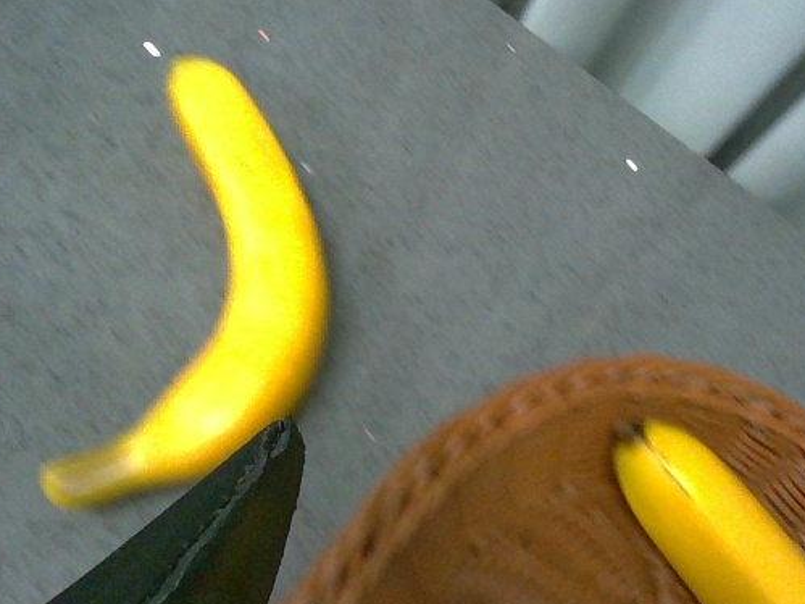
- What's the along-axis gap between the gripper tips and the banana near column 739, row 562?
(a) 0.141 m
(b) 0.071 m
(c) 0.036 m
- (b) 0.071 m
- how far left right up down to get on the banana near column 739, row 562
(a) right 0.080 m, then up 0.128 m
(b) left 0.080 m, then down 0.128 m
(c) left 0.080 m, then up 0.128 m
(d) right 0.080 m, then down 0.128 m
- (d) right 0.080 m, then down 0.128 m
